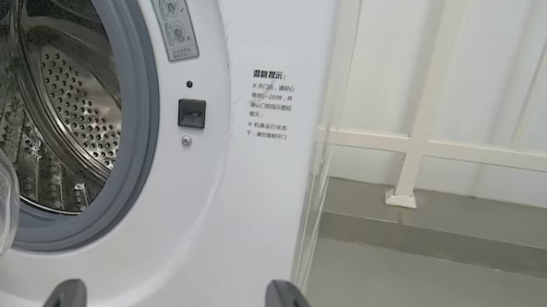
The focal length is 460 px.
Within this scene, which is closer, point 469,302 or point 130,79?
point 130,79

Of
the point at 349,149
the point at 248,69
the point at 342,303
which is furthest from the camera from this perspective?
the point at 349,149

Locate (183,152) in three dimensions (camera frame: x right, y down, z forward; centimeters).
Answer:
(-7.7, -0.2, 39.0)

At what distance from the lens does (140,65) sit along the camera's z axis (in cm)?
37.4

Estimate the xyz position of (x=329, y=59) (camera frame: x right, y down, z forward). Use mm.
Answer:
(34, -61, 344)

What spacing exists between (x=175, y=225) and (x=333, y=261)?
80.1 centimetres

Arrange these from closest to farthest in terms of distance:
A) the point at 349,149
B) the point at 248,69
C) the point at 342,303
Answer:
the point at 248,69, the point at 342,303, the point at 349,149

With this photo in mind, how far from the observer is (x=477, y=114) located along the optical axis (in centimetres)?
134.6

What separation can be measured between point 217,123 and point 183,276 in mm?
145

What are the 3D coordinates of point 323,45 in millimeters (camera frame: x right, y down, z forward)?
(30, -69, 337)

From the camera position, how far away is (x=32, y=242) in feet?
1.49

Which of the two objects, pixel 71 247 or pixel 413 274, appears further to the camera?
pixel 413 274

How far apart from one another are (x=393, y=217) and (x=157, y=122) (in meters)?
0.97

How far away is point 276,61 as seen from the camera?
34.2 centimetres

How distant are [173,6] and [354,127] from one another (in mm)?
1074

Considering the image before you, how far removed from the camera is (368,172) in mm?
1429

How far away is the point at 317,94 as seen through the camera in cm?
34.5

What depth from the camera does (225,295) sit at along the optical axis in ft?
1.33

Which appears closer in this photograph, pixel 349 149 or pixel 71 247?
pixel 71 247

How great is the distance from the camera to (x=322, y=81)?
13.56 inches

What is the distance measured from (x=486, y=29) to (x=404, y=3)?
0.20 meters

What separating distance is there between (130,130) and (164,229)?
96 millimetres

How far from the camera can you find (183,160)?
392 millimetres
